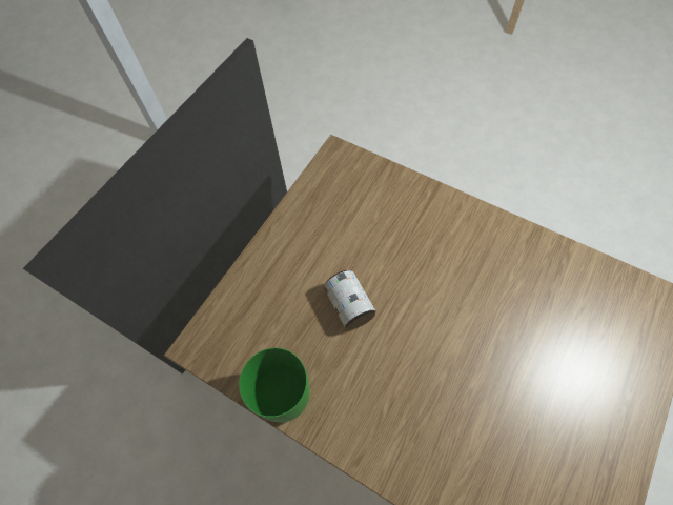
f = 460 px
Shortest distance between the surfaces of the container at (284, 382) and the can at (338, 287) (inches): 4.9
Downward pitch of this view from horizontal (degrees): 63
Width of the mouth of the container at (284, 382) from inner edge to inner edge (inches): 4.7
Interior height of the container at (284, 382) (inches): 4.8
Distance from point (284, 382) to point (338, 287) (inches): 8.8
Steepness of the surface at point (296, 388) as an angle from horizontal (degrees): 0
